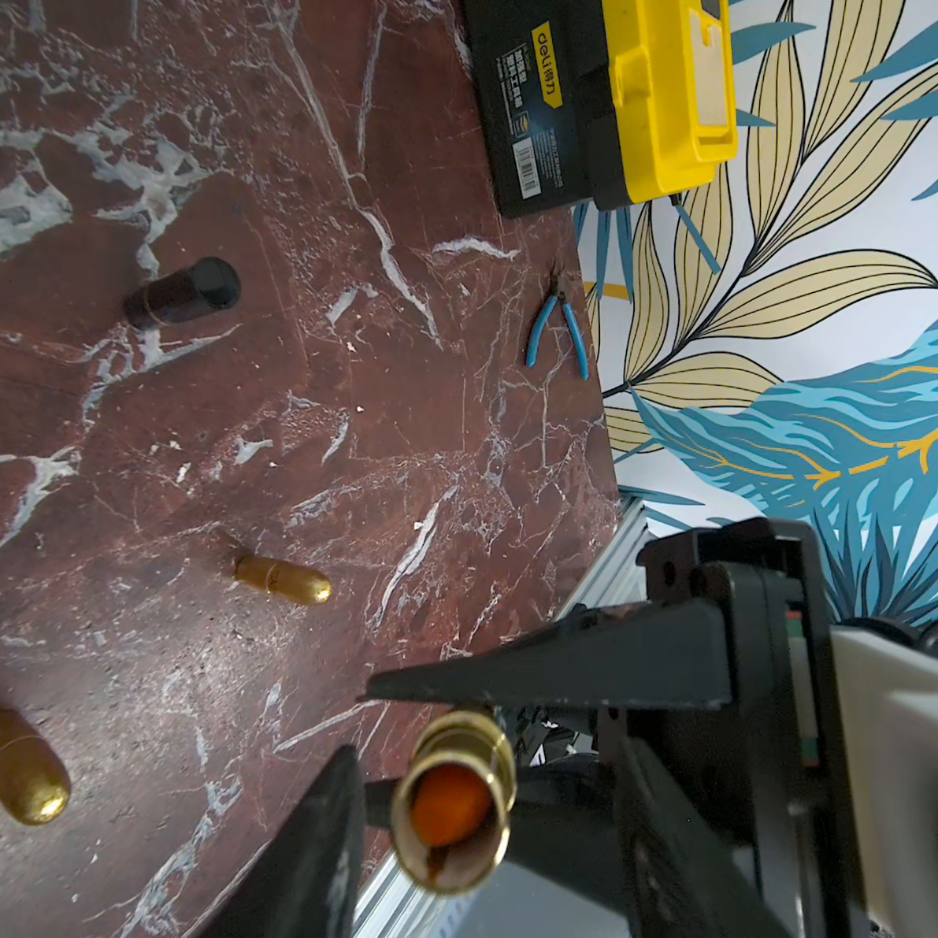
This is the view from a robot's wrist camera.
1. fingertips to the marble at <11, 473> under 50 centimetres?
yes
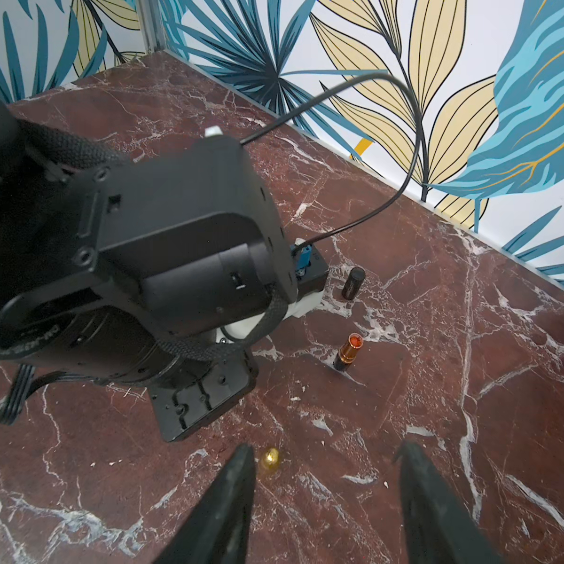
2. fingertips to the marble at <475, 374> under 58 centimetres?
yes
